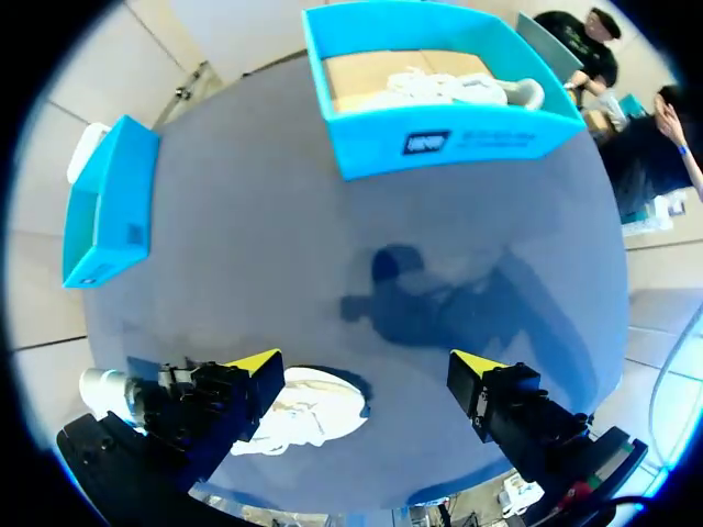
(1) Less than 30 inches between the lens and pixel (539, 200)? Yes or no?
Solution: yes
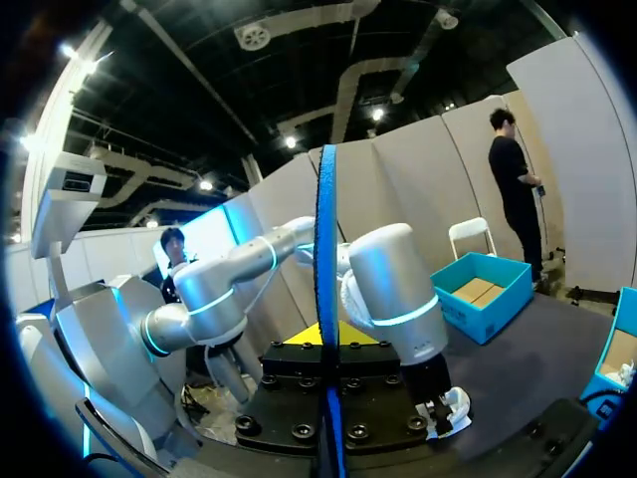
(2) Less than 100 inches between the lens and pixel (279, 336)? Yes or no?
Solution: yes
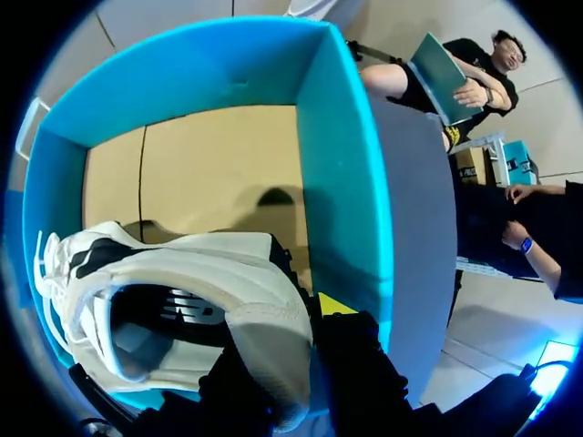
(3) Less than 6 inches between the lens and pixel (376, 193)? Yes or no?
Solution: yes
